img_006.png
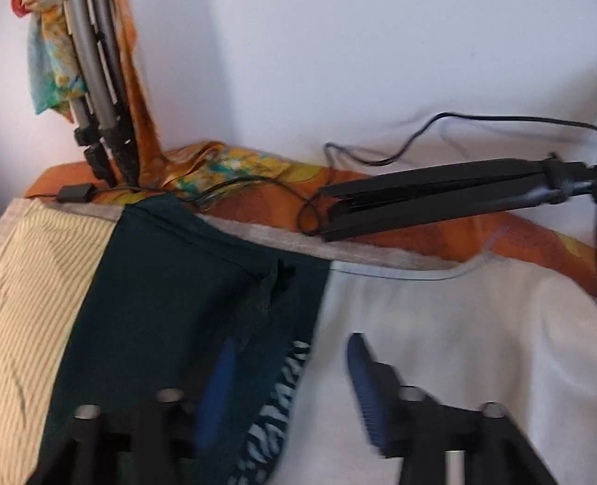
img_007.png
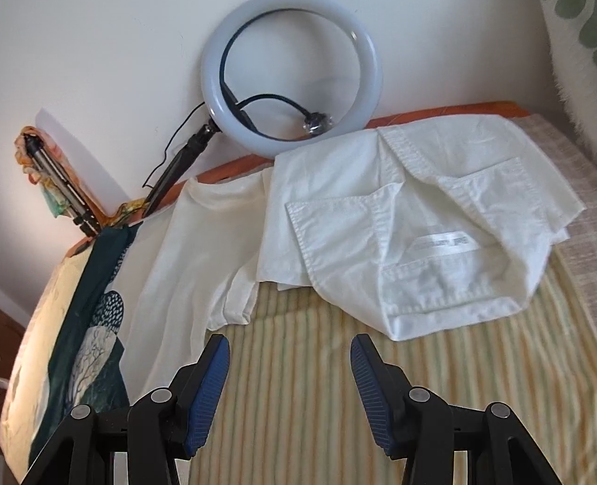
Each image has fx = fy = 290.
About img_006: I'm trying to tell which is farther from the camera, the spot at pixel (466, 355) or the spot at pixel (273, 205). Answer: the spot at pixel (273, 205)
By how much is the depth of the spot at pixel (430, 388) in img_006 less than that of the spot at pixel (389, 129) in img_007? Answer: 6.5 inches
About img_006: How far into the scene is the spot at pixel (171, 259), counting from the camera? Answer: about 6.3 inches
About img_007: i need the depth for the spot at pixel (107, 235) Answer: about 18.7 inches
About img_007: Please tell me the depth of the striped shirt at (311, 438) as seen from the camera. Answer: about 5.9 inches
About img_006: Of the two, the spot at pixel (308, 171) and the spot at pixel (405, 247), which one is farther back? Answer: the spot at pixel (308, 171)
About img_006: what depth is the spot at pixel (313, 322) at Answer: about 5.5 inches
